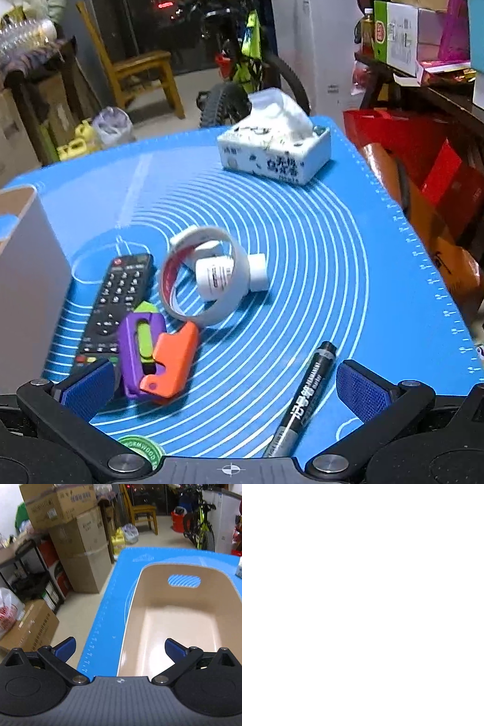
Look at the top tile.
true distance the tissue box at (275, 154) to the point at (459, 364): 31.7cm
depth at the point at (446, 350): 23.9cm
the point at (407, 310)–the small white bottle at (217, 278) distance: 16.8cm
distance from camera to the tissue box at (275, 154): 42.9cm
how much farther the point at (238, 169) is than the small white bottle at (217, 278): 19.3cm
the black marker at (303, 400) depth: 21.4cm
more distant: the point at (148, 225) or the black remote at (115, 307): the point at (148, 225)
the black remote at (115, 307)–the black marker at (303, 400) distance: 18.2cm
